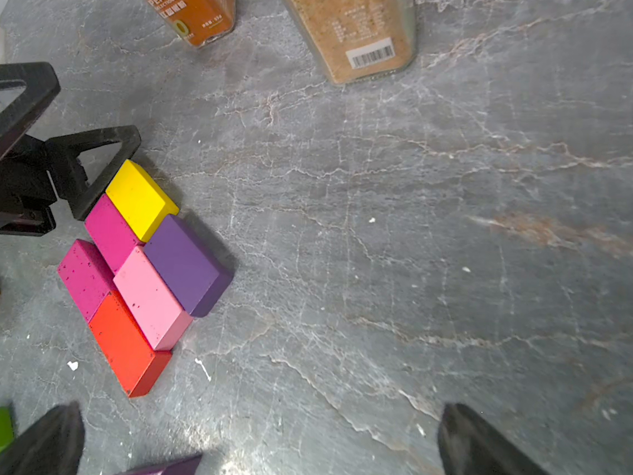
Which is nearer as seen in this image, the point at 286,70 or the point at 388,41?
the point at 388,41

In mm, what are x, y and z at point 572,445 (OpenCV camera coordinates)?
(89, 68, 154)

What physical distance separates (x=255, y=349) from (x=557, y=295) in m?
0.138

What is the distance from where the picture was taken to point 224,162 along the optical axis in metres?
0.242

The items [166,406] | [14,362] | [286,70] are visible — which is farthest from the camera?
[14,362]

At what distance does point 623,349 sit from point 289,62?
21.0 centimetres

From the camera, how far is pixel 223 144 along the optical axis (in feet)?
0.808

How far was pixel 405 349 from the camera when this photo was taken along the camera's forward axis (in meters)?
0.179

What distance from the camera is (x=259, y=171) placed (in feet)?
0.754

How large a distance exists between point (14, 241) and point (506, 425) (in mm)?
394

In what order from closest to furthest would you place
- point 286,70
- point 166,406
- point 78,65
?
1. point 166,406
2. point 286,70
3. point 78,65

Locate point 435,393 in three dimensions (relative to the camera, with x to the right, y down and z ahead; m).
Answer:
(0.048, 0.061, 0.171)

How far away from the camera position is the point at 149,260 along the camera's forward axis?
0.228 meters

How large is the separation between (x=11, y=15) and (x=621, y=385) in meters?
0.690

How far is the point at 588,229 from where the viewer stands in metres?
0.166

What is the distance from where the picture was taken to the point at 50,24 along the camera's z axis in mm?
390

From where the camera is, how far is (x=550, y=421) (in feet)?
0.516

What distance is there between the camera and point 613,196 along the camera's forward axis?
0.165 meters

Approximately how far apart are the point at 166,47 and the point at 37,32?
25.5 cm

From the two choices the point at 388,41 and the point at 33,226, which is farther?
the point at 33,226

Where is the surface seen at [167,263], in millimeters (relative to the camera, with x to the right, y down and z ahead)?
(-93, 15, 221)

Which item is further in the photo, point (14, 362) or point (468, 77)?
point (14, 362)

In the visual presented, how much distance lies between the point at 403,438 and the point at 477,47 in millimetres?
177
